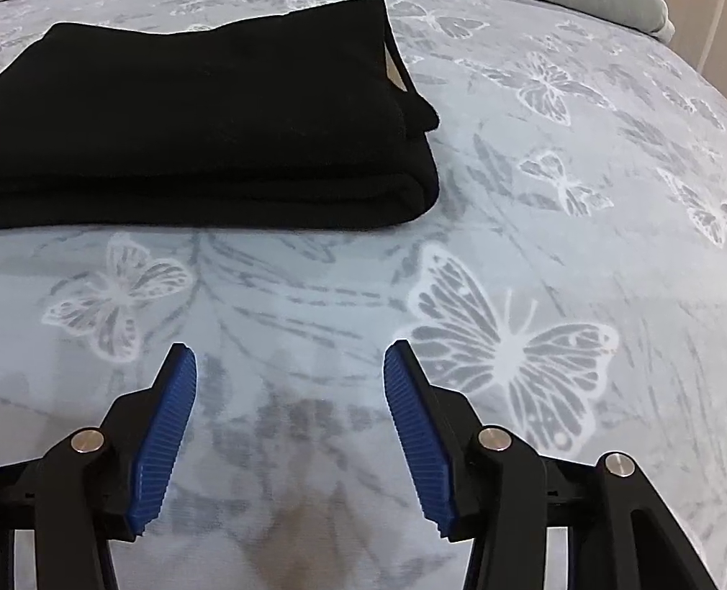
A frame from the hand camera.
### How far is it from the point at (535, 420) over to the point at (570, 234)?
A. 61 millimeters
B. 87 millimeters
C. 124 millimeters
C.

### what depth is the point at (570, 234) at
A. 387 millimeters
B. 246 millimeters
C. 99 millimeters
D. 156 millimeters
B.

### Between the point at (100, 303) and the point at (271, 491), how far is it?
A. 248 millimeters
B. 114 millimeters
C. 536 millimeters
B.

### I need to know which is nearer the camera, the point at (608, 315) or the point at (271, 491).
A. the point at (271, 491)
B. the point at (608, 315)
A.

